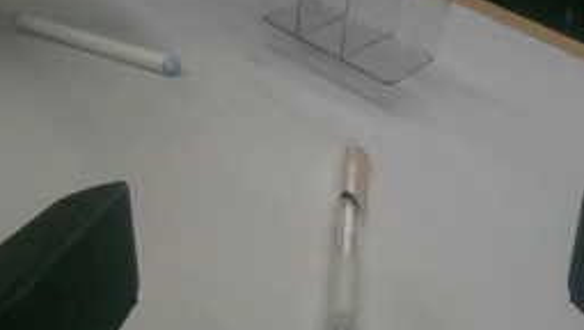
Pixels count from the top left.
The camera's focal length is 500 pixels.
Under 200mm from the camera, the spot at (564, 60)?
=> No
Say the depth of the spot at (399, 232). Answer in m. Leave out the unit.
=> 0.245
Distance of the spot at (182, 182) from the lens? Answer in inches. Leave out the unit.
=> 10.3
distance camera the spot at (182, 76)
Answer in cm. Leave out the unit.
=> 35.5
